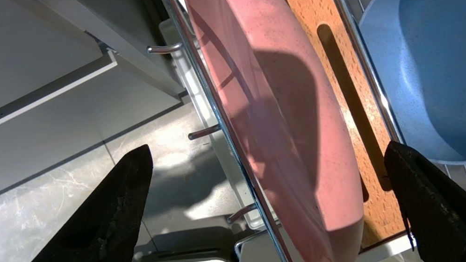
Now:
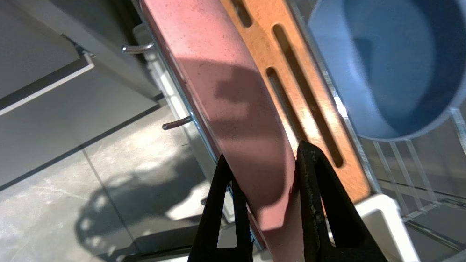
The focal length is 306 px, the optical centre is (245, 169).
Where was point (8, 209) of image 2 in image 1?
[32, 200]
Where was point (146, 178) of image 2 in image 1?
[166, 175]
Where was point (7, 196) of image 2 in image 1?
[31, 188]
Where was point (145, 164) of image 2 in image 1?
[166, 162]
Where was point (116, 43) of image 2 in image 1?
[141, 40]
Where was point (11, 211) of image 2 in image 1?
[35, 202]
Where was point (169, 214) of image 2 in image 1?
[188, 213]
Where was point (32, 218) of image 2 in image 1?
[55, 210]
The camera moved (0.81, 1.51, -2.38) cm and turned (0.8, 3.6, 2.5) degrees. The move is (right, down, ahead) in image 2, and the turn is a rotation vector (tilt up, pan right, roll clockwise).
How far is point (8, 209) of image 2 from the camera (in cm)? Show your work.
Same point in image 1: (32, 200)
Lens distortion: small
Without the rotation = (32, 200) rotated by (-0.8, -3.6, -2.5) degrees = (3, 216)
Disparity in y = 216 - 209 = 7 px, too small to triangulate
Depth ~ 79.6 cm
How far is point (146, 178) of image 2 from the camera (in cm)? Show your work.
Same point in image 1: (166, 175)
Lens distortion: small
Without the rotation = (166, 175) rotated by (-0.8, -3.6, -2.5) degrees = (146, 183)
Disparity in y = 183 - 178 = 5 px, too small to triangulate
Depth ~ 79.5 cm
